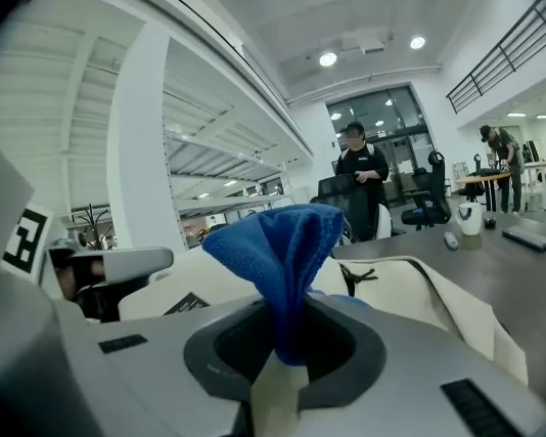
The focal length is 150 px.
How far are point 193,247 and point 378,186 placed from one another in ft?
5.273

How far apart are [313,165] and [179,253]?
219.12 inches

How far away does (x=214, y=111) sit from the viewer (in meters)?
1.948

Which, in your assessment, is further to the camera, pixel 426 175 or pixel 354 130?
pixel 426 175

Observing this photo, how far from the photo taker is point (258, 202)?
1582mm

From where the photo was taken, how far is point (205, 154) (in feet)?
3.786

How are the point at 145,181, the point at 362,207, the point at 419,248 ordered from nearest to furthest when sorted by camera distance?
the point at 419,248 < the point at 145,181 < the point at 362,207

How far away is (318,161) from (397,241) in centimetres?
541.1

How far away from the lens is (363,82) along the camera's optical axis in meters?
3.914

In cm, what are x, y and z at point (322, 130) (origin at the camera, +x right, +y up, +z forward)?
(176.7, 323.8, 499.9)

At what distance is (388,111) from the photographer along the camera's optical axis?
409.1 cm

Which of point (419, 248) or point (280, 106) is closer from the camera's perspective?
point (419, 248)

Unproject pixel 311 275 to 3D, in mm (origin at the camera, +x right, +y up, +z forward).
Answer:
(24, -36, 92)

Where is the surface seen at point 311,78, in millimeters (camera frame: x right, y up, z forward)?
(1315, 5250, 4452)

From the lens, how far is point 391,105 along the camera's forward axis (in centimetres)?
399.2

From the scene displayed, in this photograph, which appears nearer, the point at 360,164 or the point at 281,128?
the point at 360,164

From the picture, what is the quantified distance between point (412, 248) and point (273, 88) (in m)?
5.605

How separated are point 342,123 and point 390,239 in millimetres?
6162

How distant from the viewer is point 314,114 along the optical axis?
5.000 metres

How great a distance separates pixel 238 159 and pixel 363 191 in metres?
1.220

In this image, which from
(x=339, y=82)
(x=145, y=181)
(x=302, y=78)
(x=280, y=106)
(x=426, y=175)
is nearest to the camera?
(x=145, y=181)

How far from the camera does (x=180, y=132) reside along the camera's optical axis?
0.814 meters

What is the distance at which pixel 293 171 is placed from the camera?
5801mm
